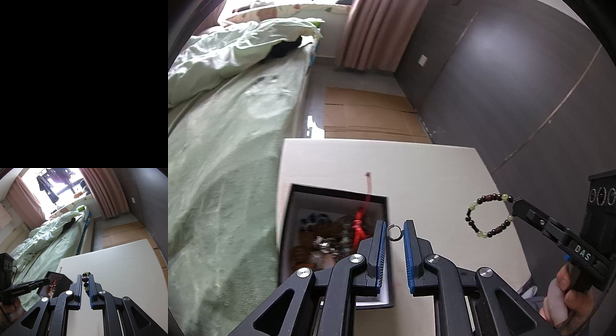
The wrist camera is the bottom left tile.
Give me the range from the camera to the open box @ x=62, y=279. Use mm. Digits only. 245
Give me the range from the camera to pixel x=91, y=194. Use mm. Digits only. 1292
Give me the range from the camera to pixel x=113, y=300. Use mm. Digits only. 57
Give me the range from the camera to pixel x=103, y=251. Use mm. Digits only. 320
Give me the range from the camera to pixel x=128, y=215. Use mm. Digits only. 1304
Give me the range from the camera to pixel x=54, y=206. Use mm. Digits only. 2310
